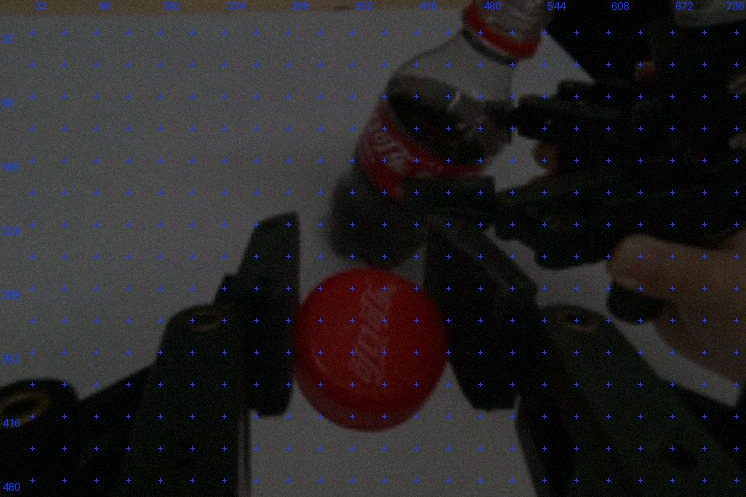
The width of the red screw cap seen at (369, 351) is 1 inch.
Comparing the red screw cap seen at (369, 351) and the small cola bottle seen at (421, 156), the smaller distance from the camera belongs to the red screw cap.
